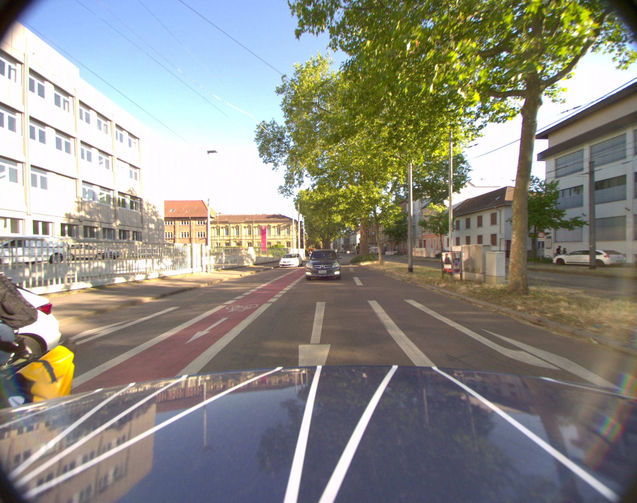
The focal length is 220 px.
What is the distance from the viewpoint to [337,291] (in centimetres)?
881

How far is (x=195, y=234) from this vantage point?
63.3 metres

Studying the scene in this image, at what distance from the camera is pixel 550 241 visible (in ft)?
86.6

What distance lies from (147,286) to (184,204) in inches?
2706

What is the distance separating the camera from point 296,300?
7464 mm

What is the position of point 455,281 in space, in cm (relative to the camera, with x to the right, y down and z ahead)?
(605, 124, 1000)

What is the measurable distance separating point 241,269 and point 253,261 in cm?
388

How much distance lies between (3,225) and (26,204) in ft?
7.89

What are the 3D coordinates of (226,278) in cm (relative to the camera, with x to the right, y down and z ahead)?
(-586, 155, 1401)

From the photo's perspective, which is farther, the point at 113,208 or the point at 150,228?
the point at 150,228

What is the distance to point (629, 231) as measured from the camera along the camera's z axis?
19980 mm

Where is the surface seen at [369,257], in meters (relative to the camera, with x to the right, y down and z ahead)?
(5.67, 0.44, 25.81)

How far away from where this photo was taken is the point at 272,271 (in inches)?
752

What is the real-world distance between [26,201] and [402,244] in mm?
72371

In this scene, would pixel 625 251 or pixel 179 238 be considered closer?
pixel 625 251

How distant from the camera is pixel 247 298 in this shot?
810 cm

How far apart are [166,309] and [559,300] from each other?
11308mm

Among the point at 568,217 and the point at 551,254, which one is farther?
the point at 551,254

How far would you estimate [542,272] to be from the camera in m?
14.4

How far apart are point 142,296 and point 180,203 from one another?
7171cm

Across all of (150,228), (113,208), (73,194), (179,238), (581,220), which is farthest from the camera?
(179,238)

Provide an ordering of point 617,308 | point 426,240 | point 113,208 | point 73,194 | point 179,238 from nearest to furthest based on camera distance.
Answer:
point 617,308
point 73,194
point 113,208
point 426,240
point 179,238

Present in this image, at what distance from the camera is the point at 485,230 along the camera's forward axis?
119 feet
